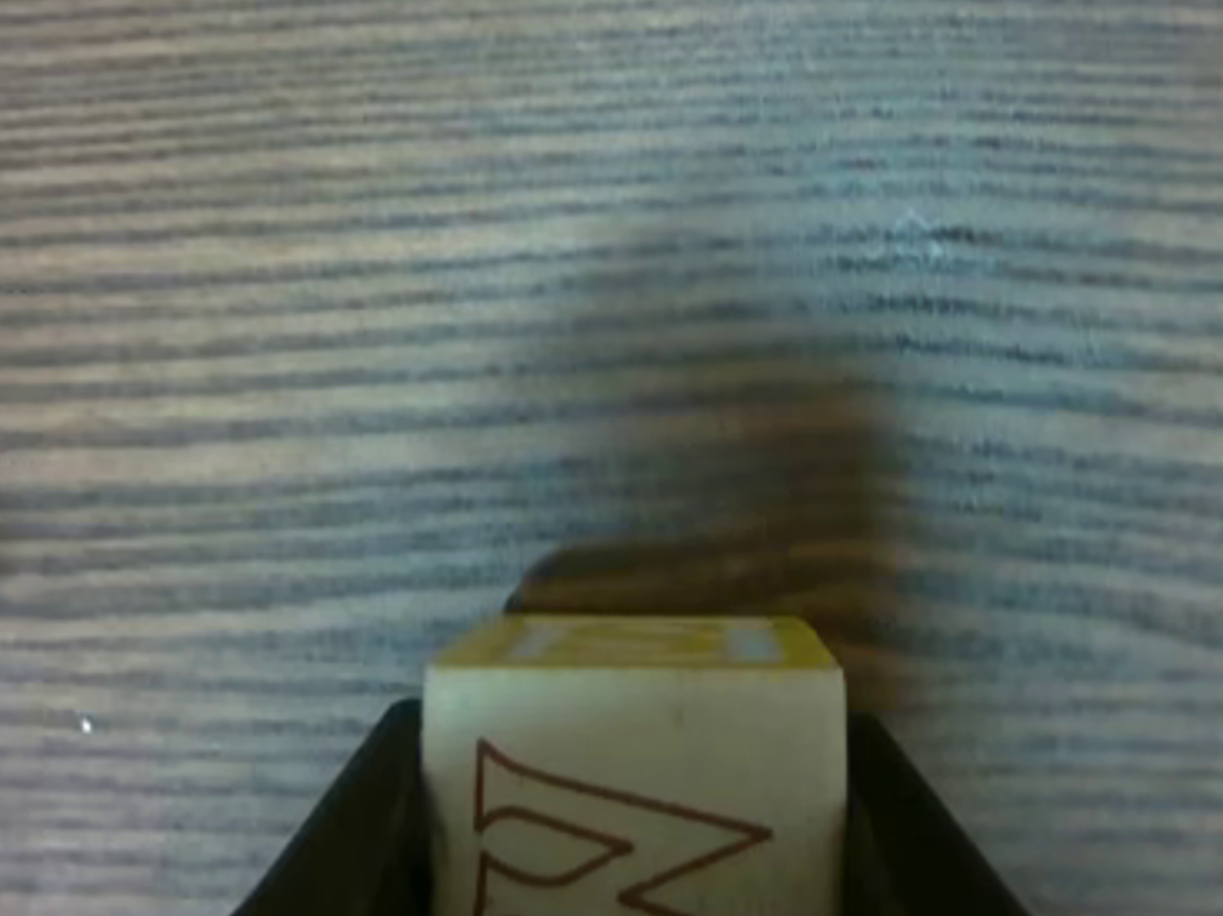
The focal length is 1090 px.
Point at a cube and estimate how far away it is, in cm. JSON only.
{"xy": [634, 737], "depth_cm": 7.3}
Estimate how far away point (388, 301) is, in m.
0.11
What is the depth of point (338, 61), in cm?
10.9
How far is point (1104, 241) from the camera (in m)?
0.10
